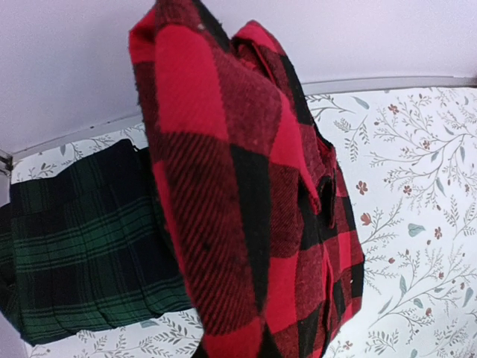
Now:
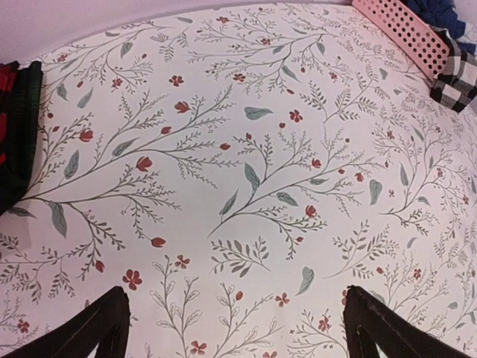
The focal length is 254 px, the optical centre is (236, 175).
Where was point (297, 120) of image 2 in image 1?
[438, 237]
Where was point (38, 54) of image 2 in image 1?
hidden
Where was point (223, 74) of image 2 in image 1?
[397, 186]
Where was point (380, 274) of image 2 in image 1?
[451, 354]
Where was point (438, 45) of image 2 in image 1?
out of view
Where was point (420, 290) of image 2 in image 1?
out of view
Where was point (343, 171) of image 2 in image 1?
[454, 281]
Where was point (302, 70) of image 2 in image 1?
[449, 182]
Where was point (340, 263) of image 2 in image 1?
[433, 347]
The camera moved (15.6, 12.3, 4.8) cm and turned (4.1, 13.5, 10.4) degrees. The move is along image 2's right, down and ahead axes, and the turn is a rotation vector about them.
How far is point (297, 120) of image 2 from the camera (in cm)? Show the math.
Match in image 1: (438, 237)
Lens distortion: too large to triangulate
Depth by eye ≈ 27.7 cm
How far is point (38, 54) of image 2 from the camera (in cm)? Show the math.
Match in image 1: hidden, so can't triangulate
Depth by eye ≈ 26.5 cm
